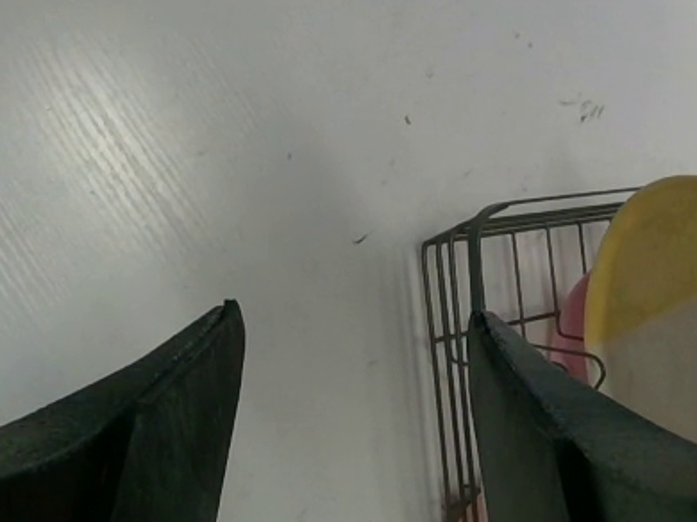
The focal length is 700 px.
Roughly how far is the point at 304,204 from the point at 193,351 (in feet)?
1.05

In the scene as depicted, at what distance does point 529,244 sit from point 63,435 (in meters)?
0.45

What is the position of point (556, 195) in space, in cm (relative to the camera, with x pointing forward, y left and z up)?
(50.8, -15.4, 4.8)

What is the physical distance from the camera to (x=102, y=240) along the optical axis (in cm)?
38.5

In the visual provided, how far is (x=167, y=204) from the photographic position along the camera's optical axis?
39.8 cm

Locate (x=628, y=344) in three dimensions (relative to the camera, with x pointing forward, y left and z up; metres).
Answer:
(0.401, -0.163, -0.048)

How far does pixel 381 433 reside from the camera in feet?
1.50

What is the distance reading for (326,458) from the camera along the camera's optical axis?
441mm

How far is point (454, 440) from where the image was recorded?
478mm

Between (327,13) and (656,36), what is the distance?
0.29m

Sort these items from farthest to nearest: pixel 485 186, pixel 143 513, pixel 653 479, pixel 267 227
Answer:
pixel 485 186
pixel 267 227
pixel 143 513
pixel 653 479

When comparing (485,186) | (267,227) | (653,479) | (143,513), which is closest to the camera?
(653,479)

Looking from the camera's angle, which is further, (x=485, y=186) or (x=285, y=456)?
(x=485, y=186)

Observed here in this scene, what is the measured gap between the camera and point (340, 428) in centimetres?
44.5

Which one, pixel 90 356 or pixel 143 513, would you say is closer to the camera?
pixel 143 513

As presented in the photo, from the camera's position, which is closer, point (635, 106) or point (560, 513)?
point (560, 513)

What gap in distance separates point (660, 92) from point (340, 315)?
328 millimetres

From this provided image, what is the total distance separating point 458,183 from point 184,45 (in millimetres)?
198

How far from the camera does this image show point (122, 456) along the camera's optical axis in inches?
3.32

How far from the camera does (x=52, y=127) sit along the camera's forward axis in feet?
1.23

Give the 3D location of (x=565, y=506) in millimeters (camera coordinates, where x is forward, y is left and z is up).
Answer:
(71, -22, -25)

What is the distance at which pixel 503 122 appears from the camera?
491mm

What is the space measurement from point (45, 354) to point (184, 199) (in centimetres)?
11.0
